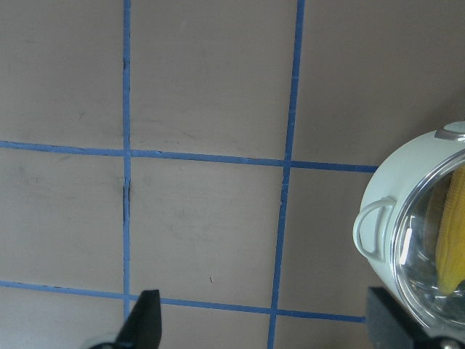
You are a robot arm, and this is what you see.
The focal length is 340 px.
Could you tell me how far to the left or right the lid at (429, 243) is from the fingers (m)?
It's 0.242 meters to the right.

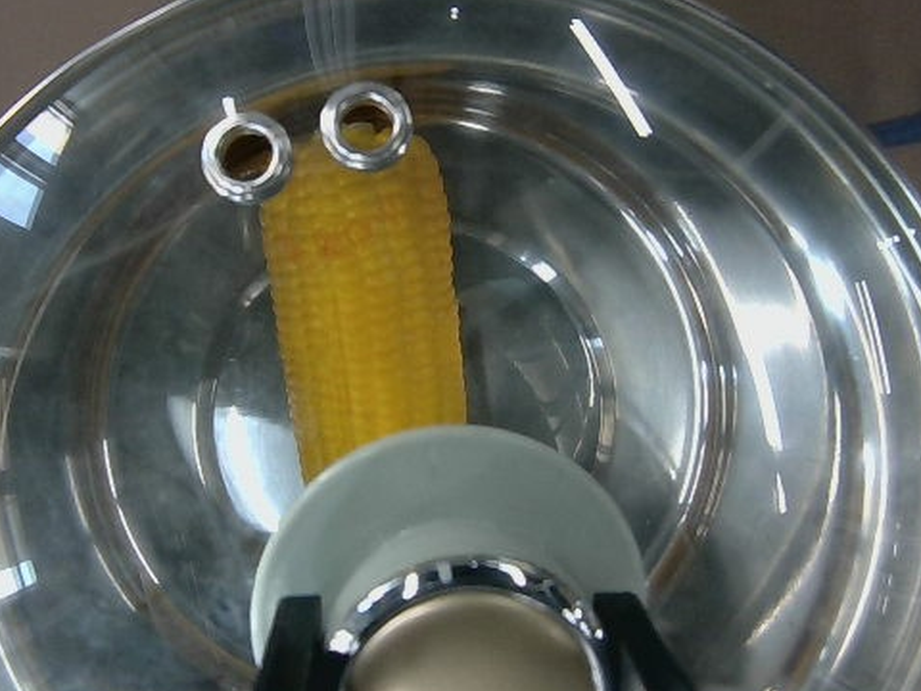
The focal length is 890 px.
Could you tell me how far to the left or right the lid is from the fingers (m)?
It's 0.080 meters to the right.

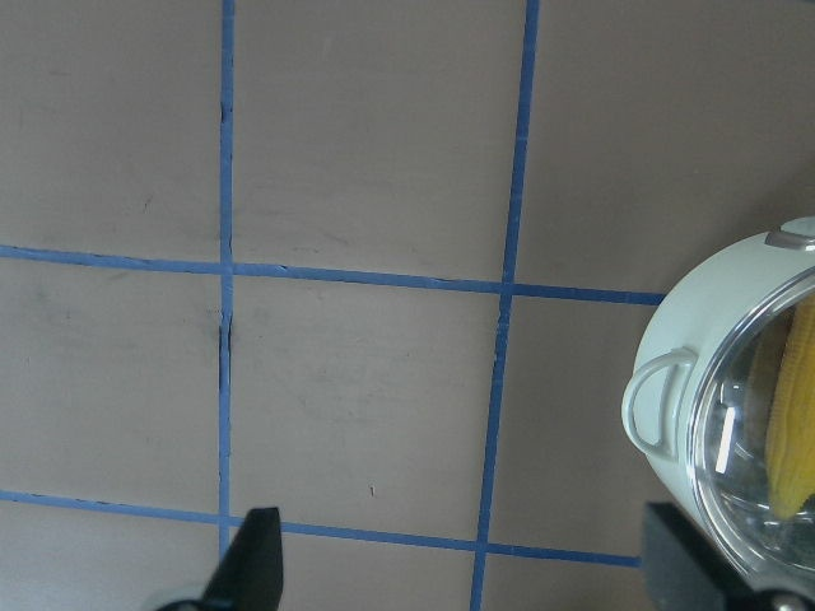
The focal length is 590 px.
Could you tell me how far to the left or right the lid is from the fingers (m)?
It's 0.241 meters to the right.

